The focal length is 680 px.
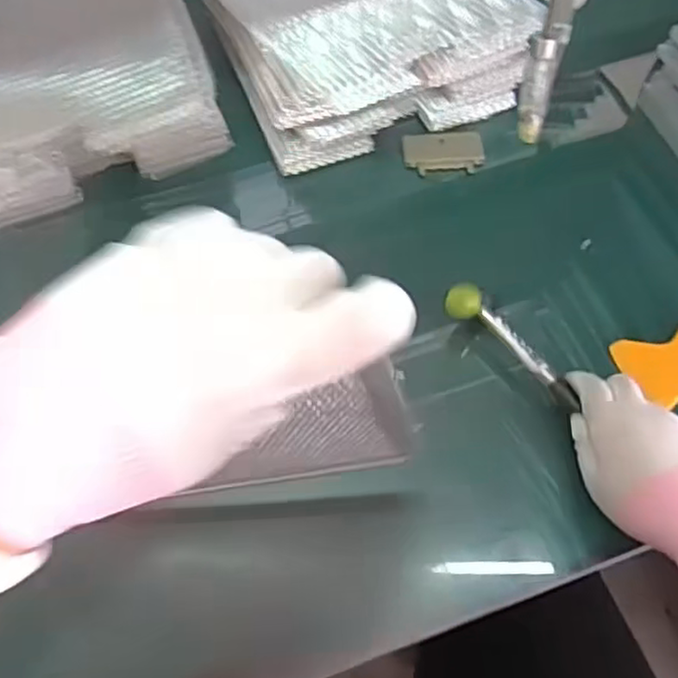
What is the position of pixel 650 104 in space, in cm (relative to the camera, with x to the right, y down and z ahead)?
(33.9, -25.5, 72.8)

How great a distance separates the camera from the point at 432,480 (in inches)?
27.56

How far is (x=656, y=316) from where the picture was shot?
812 millimetres

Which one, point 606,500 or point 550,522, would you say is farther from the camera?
point 550,522

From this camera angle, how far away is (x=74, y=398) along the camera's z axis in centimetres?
21.3

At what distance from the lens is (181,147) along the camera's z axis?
73.7 cm

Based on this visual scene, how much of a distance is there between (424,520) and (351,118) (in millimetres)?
424

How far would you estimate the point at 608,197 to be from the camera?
0.848 metres

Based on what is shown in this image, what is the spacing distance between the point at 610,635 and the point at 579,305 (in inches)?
17.41

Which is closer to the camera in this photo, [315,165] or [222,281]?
[222,281]

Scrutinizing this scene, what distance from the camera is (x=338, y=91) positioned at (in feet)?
2.113

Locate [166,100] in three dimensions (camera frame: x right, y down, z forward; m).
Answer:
(-0.152, -0.211, 0.590)

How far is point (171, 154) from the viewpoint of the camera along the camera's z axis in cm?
73.7

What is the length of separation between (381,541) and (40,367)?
55.7cm

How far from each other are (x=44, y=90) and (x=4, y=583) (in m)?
0.511

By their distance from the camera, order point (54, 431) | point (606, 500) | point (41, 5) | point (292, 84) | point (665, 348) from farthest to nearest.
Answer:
point (41, 5)
point (292, 84)
point (665, 348)
point (606, 500)
point (54, 431)

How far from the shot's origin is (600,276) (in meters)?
0.894

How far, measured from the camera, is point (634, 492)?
0.481 meters

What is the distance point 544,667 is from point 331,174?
551 mm

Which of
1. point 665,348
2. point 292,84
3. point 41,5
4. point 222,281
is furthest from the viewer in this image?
point 41,5

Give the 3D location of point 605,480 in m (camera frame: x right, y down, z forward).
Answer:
(0.194, 0.103, 0.497)

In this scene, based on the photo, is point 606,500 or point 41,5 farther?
point 41,5

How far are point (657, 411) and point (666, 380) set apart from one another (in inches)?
4.26
